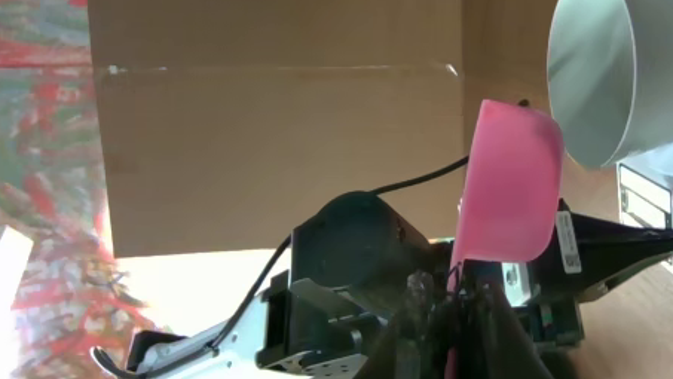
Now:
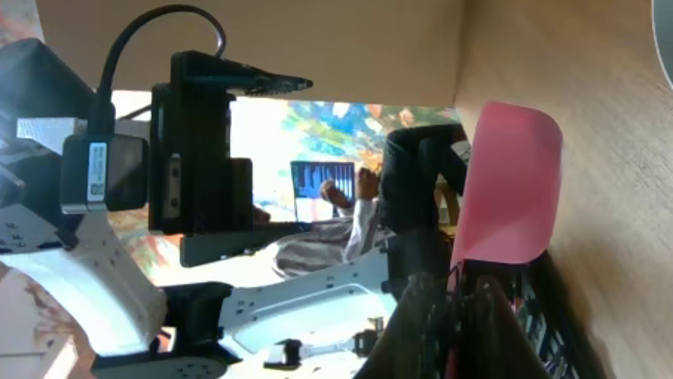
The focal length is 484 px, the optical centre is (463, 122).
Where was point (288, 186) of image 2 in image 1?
hidden
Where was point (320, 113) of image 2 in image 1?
hidden
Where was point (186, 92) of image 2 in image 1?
moved
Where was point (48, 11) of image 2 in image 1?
[116, 193]
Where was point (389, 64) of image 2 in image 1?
[405, 203]
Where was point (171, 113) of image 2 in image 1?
moved
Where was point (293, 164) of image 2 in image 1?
hidden
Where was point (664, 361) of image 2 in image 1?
out of view
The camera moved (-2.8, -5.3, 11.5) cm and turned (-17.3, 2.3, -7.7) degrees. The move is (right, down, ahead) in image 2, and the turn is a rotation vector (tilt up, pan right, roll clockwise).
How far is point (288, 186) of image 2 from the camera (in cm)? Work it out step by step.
Same point in image 1: hidden, so can't triangulate
Estimated depth: about 281.2 cm
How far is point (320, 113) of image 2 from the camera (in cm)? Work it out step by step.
Same point in image 1: hidden, so can't triangulate
Estimated depth: about 266.7 cm
